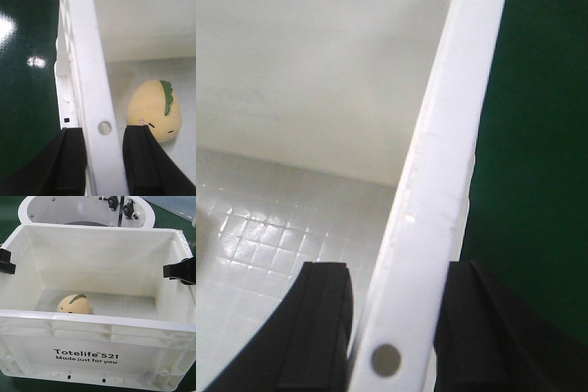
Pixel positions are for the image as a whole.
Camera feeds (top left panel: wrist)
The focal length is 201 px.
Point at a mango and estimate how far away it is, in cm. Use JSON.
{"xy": [154, 110], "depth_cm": 26.1}
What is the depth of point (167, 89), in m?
0.277
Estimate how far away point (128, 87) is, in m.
0.348
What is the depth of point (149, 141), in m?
0.090
